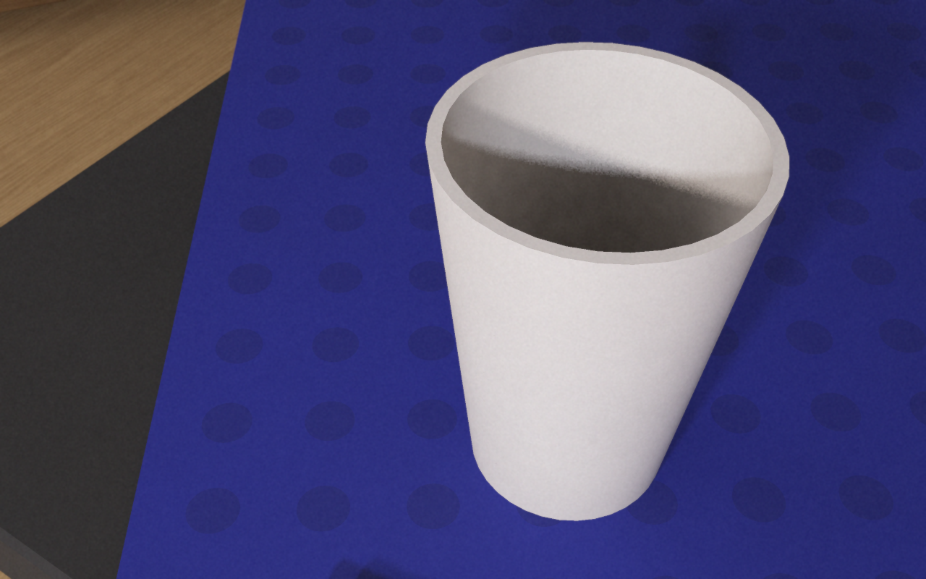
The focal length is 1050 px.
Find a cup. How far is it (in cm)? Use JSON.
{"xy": [582, 321], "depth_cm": 19.3}
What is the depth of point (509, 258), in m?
0.19
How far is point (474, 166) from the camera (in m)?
0.23
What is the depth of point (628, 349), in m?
0.20
